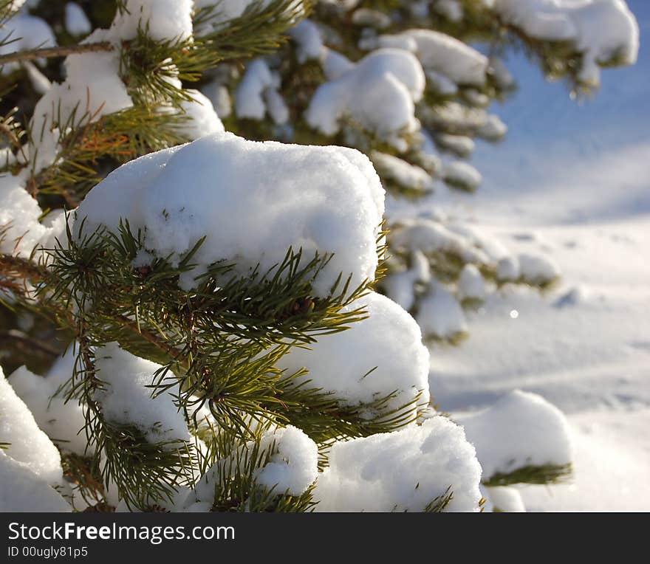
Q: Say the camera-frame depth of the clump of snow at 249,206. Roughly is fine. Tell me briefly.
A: 76 cm.
